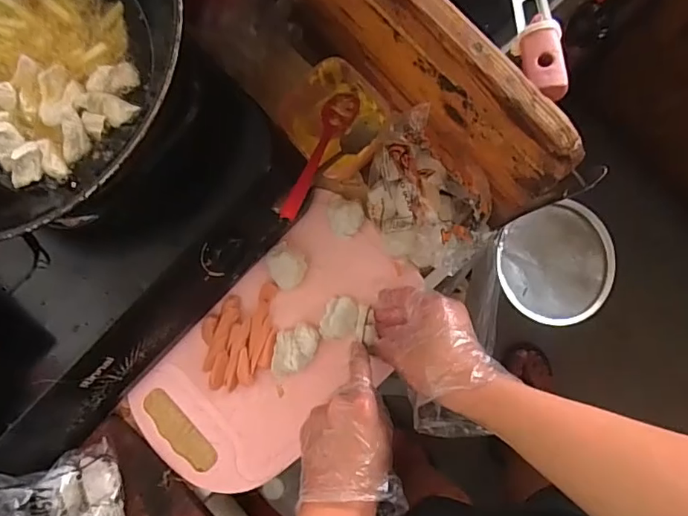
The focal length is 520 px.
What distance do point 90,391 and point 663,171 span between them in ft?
3.705

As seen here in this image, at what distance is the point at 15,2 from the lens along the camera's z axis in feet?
1.513

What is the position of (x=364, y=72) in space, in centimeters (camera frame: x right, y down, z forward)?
(1.9, -18.0, 50.9)

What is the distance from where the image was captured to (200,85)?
500 mm

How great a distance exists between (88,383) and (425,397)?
0.328 metres

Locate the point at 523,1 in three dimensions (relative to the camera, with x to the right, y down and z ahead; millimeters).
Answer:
(123, -175, 360)

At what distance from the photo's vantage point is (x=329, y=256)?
1.875 ft

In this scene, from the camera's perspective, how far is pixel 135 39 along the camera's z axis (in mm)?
449

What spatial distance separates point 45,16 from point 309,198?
29.1 cm

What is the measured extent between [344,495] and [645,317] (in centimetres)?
111.4

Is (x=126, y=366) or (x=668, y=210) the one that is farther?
(x=668, y=210)

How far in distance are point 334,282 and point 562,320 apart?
0.761 feet

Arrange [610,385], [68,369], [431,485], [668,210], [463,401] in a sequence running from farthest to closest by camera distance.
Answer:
[610,385], [668,210], [431,485], [68,369], [463,401]

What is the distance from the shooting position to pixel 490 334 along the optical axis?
0.616 meters

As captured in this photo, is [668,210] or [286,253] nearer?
[286,253]

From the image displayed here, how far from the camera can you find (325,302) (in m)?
0.565

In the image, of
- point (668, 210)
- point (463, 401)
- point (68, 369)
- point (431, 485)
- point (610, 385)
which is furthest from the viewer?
point (610, 385)

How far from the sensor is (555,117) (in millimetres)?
309

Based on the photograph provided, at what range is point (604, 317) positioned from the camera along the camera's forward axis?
1309 millimetres

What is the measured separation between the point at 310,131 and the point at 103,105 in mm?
219

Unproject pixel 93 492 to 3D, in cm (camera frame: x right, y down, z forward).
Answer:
(-25.4, 23.8, 52.0)

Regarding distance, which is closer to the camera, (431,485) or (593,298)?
(593,298)

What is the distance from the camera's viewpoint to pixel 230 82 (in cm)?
51.6
